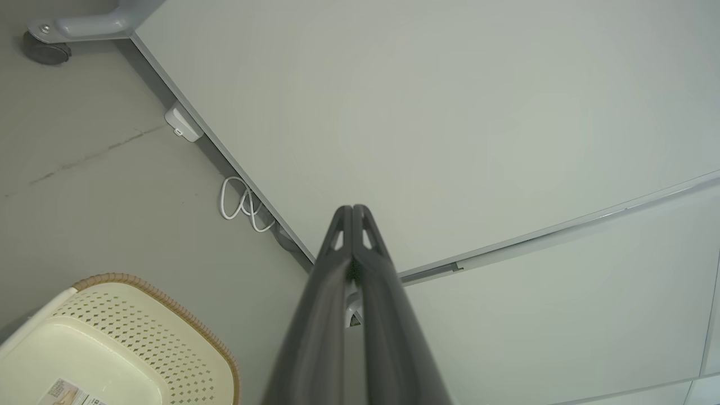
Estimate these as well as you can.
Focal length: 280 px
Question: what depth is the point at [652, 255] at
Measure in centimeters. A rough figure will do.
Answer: 80

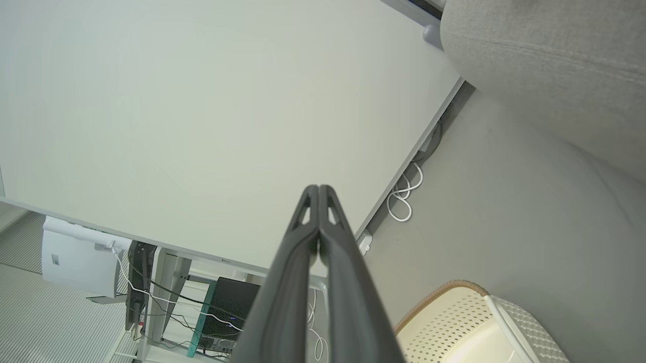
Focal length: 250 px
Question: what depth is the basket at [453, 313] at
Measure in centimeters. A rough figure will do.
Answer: 46

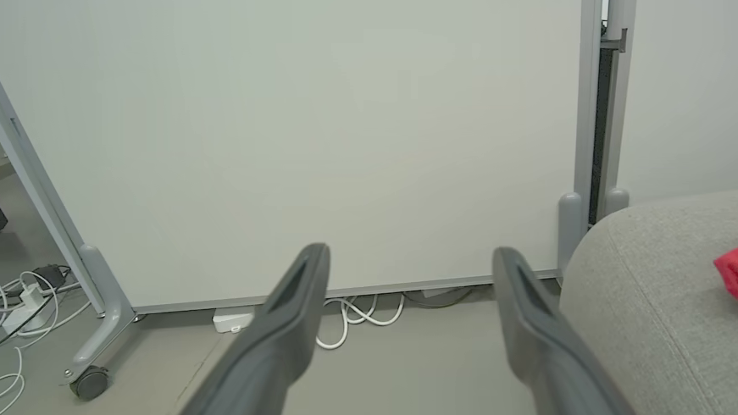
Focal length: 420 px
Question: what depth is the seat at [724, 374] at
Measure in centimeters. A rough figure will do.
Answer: 22

